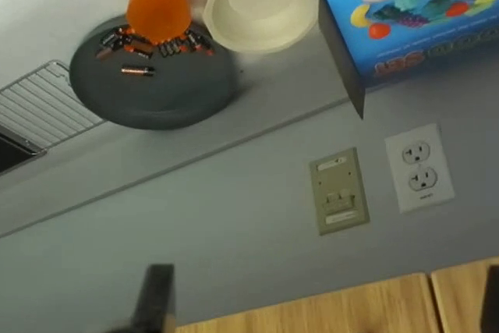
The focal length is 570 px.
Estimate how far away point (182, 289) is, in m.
0.882
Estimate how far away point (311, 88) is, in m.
0.879
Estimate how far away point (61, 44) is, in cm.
85.0
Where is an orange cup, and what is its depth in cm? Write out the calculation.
Pixel: (157, 14)
Edge pixels: (129, 1), (189, 8)
Span in pixels = √((189 - 129)² + (8 - 1)²) = 60 px
True span ≈ 7.3 cm
Distance from the camera = focal length · true span / span in pixels = 570 · 7.3 / 60 = 69.3 cm
